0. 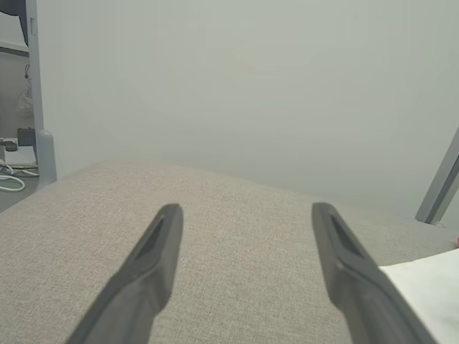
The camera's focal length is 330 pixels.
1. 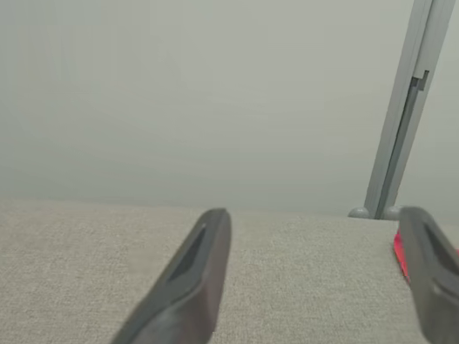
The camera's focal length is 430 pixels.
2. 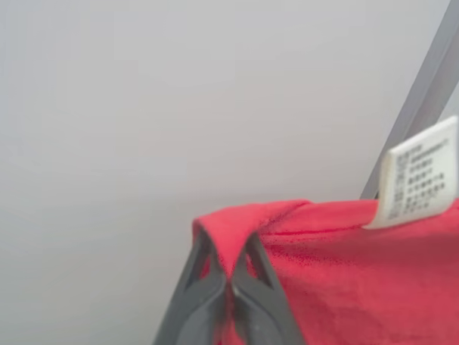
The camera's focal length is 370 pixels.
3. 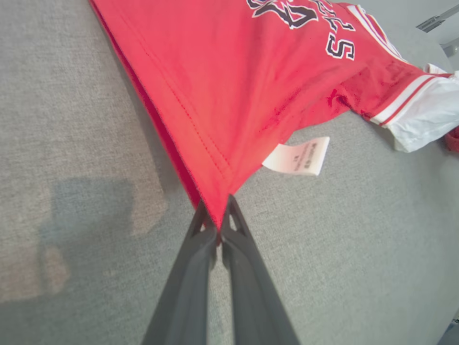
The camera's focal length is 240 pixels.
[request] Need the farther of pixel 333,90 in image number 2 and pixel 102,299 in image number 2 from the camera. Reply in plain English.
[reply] Pixel 102,299 in image number 2, I'd say.
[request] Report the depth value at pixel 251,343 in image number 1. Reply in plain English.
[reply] That's 274 mm.
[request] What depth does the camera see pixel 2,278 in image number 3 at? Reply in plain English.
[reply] The camera is 110 mm from pixel 2,278 in image number 3.
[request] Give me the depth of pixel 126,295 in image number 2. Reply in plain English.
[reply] Approximately 435 mm.
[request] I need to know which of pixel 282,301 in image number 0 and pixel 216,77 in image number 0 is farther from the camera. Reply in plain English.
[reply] Looks like pixel 216,77 in image number 0.
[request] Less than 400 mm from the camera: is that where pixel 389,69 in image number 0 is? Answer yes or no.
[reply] No
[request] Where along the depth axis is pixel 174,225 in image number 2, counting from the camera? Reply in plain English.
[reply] It's roughly 394 mm from the lens.
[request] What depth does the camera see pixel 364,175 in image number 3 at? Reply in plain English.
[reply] Approximately 268 mm.
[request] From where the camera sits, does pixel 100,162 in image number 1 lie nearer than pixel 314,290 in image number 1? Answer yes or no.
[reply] No
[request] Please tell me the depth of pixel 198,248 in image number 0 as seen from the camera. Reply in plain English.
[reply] Its depth is about 327 mm.
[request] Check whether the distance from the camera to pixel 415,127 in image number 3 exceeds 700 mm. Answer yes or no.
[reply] No
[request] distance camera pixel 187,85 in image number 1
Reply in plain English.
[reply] I'd estimate 668 mm.
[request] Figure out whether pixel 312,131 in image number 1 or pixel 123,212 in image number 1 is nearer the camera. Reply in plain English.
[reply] Pixel 123,212 in image number 1 is in front.
